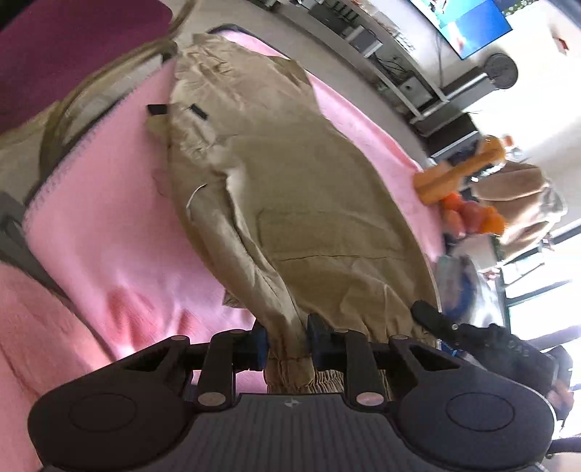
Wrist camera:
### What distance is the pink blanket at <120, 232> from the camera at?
Around 19.3 centimetres

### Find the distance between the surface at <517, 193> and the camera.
Around 116.0 centimetres

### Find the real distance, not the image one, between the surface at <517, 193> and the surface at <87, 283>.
Around 185.8 centimetres

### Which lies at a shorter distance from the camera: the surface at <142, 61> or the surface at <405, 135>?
The surface at <142, 61>

